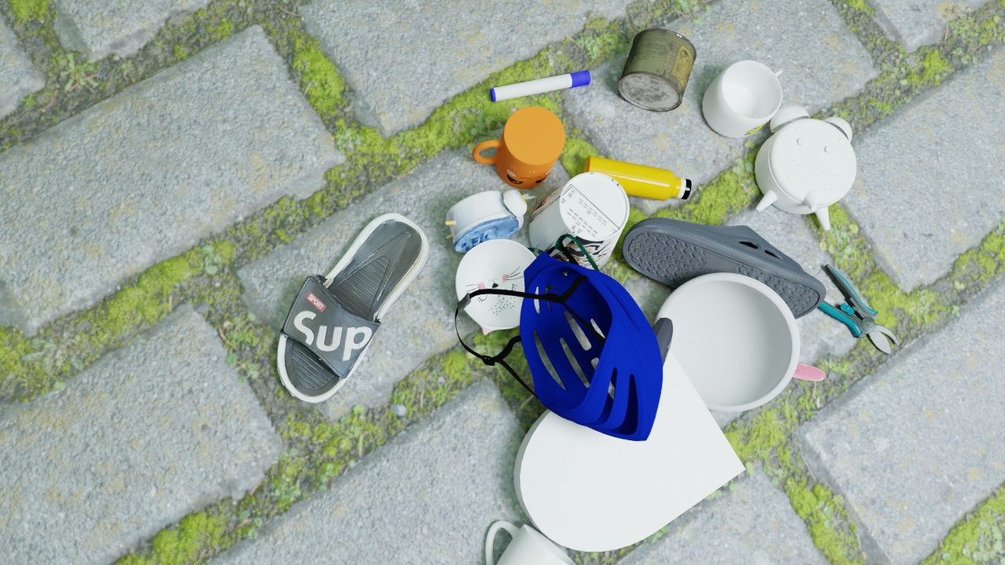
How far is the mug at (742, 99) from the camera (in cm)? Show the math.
Edges: (702, 99), (782, 99)
Real span parallel to the image plane ≈ 11.2 cm
Span in pixels = 782 - 702 = 80 px
Focal length ≈ 720 px
Distance = focal length · real span / span in pixels = 720 · 11.2 / 80 = 100.8 cm
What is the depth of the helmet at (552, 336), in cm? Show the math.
Edges: (543, 252), (644, 439)
Real span parallel to the image plane ≈ 23.6 cm
Span in pixels = √((644 - 543)² + (439 - 252)²) = 213 px
Distance = focal length · real span / span in pixels = 720 · 23.6 / 213 = 79.8 cm
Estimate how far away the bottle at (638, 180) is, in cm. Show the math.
Edges: (583, 170), (691, 191)
Real span parallel to the image plane ≈ 14.9 cm
Span in pixels = √((691 - 583)² + (191 - 170)²) = 110 px
Distance = focal length · real span / span in pixels = 720 · 14.9 / 110 = 97.5 cm
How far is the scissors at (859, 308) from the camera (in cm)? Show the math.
Edges: (824, 265), (889, 354)
Real span parallel to the image plane ≈ 15.2 cm
Span in pixels = √((889 - 824)² + (354 - 265)²) = 110 px
Distance = focal length · real span / span in pixels = 720 · 15.2 / 110 = 99.5 cm
